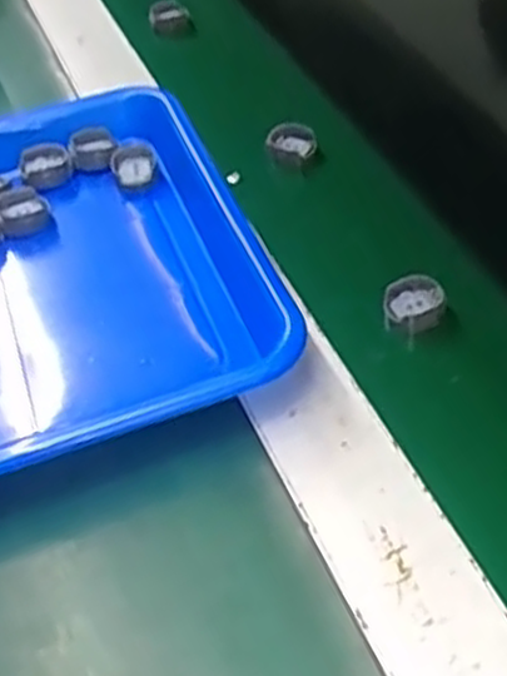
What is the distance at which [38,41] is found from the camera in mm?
672

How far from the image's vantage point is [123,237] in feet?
1.566

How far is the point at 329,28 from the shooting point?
1.472 m

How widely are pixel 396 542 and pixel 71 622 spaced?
0.124m

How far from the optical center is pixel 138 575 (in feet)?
1.136

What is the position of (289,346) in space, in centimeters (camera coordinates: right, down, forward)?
(1.5, 0.3, 37.7)

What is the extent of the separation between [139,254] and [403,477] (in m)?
0.187

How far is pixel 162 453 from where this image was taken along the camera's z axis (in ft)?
1.257

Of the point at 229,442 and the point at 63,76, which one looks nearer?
the point at 229,442

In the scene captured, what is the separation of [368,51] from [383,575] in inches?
50.68

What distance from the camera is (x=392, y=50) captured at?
4.810 ft

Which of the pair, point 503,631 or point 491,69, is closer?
point 503,631

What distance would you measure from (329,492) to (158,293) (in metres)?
0.140

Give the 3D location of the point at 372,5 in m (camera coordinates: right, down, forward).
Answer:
(0.188, -0.525, 1.423)

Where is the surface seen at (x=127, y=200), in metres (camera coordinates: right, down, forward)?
(-0.069, -0.075, 0.498)

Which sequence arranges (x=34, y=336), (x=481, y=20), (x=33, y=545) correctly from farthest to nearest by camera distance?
(x=481, y=20)
(x=34, y=336)
(x=33, y=545)

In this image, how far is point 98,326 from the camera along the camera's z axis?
1.420 feet

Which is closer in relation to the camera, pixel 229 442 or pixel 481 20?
pixel 229 442

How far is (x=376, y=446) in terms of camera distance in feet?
1.220

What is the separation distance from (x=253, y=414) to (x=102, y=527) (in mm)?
77

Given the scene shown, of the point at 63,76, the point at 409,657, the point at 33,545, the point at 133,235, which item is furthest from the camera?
the point at 63,76

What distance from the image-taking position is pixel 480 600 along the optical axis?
321 millimetres

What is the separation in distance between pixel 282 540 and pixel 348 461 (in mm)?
45
